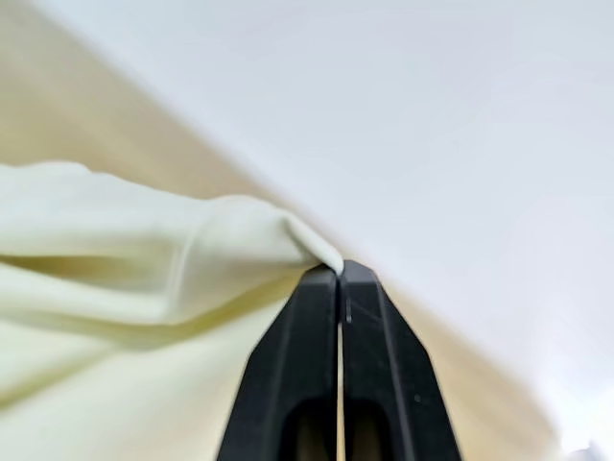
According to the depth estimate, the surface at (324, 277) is 0.083 meters from the camera.
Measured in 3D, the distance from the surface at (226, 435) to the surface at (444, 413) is 0.039 meters.
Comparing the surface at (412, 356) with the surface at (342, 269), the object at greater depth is the surface at (342, 269).
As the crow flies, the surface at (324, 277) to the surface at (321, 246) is 0.010 meters.
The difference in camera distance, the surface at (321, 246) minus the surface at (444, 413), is 0.034 meters.
